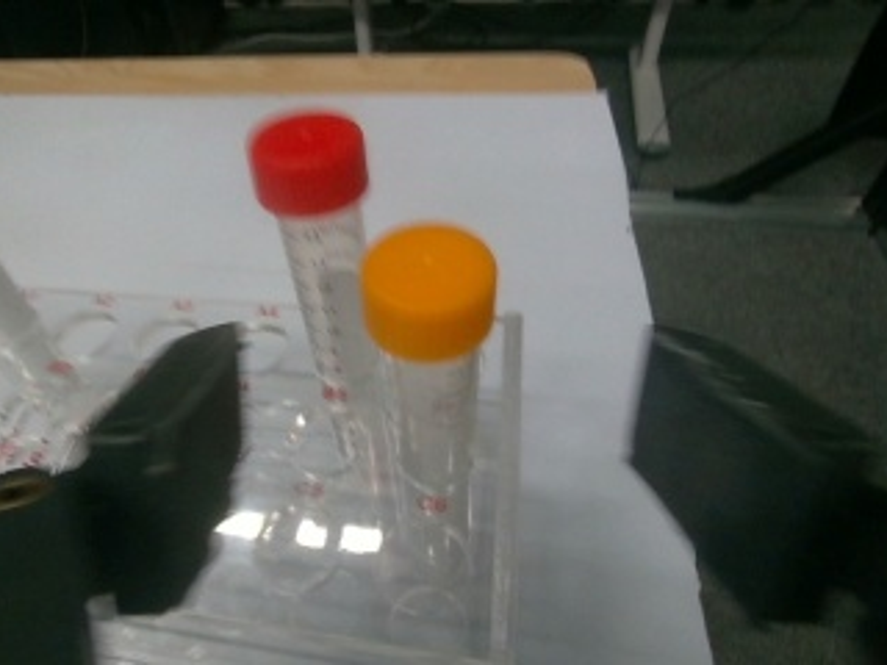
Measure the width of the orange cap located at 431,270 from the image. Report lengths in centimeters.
1.9 centimeters
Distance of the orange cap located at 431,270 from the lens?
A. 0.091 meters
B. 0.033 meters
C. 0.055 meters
A
